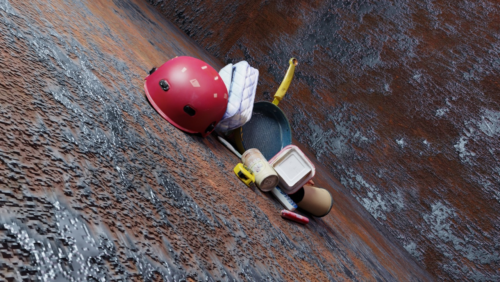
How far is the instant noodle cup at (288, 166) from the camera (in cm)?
97.7
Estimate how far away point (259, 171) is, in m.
0.904
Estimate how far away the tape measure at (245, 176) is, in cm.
86.2
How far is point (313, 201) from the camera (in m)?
1.030
